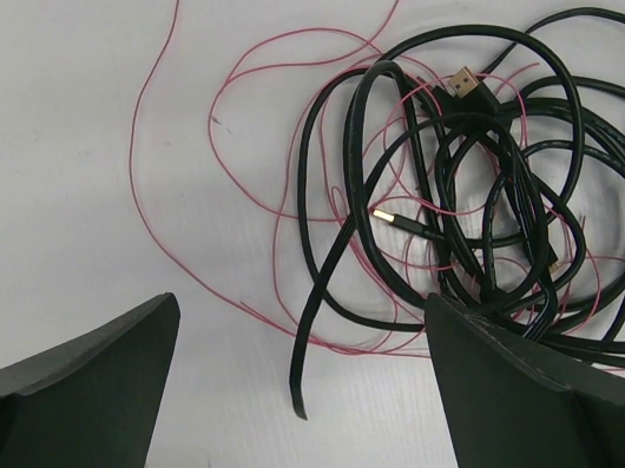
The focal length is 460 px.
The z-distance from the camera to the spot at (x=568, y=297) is 28 centimeters.
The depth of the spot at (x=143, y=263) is 29 centimeters.
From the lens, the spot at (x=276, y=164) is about 28 centimeters away.
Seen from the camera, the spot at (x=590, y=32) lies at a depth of 28 centimeters.
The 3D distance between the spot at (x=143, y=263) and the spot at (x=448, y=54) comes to 23 centimeters.
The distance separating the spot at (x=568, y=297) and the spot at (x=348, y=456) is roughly 17 centimeters.
